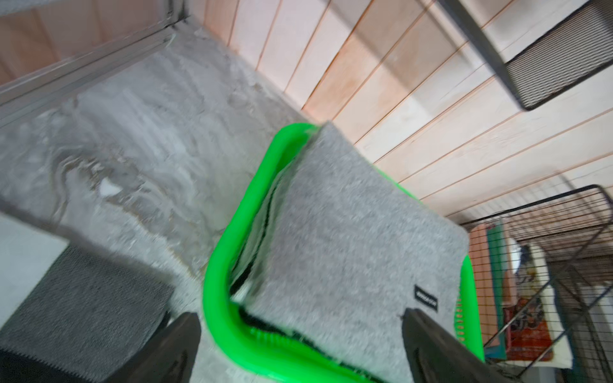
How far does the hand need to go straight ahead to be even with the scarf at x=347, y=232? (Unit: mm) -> 133
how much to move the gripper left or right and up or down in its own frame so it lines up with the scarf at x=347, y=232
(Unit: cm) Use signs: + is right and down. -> [5.1, 5.5]
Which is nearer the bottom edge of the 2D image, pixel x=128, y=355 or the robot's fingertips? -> pixel x=128, y=355
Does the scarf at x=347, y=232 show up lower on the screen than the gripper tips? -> no
